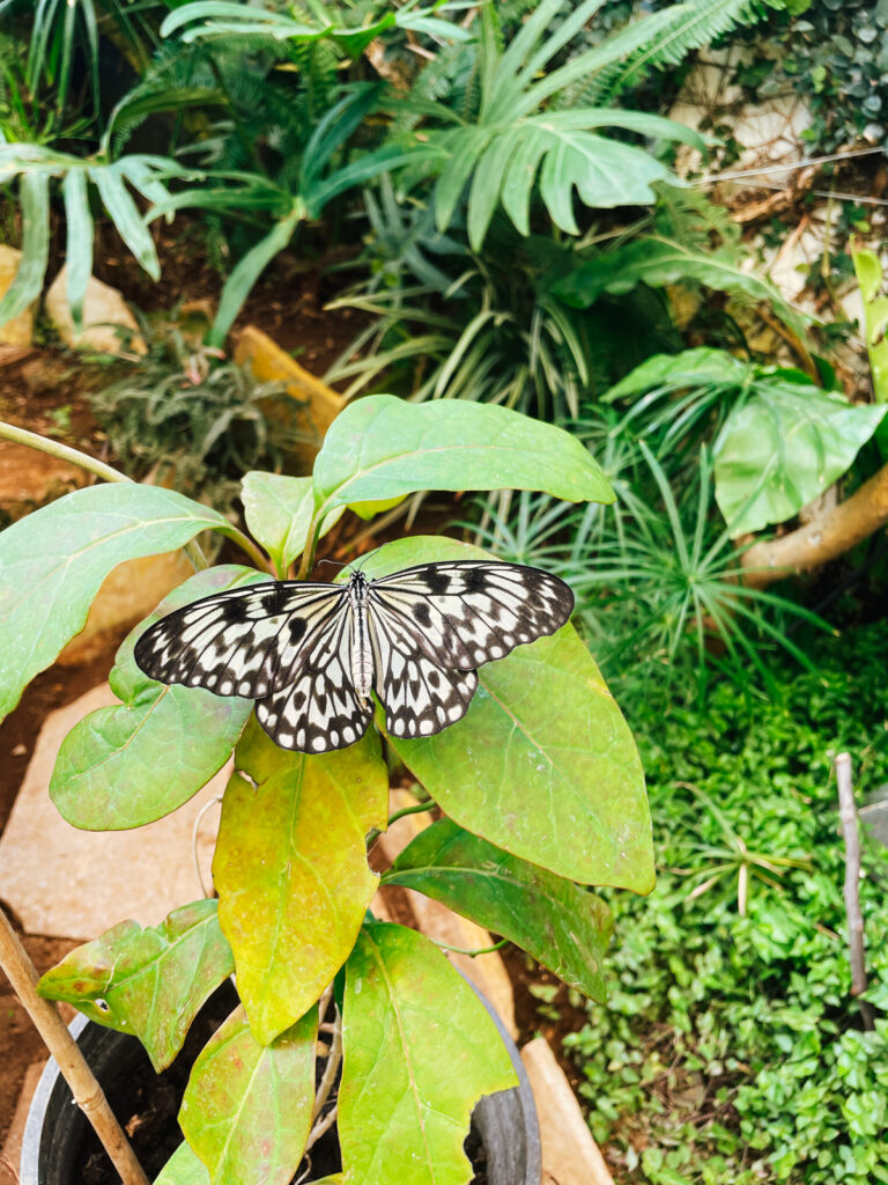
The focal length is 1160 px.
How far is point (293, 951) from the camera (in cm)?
32.7
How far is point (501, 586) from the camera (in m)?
0.317
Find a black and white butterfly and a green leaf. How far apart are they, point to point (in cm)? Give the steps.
Black and white butterfly: at (355, 646), depth ≈ 32.2 cm
Green leaf: at (537, 753), depth ≈ 32.5 cm
Difference in the image plane ≈ 5.9 cm
Depth difference = 32.5 - 32.2 = 0.3 cm
Distance = √(difference in the image plane² + depth difference²) = √(5.9² + 0.3²) = 5.9 cm
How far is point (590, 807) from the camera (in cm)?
31.8
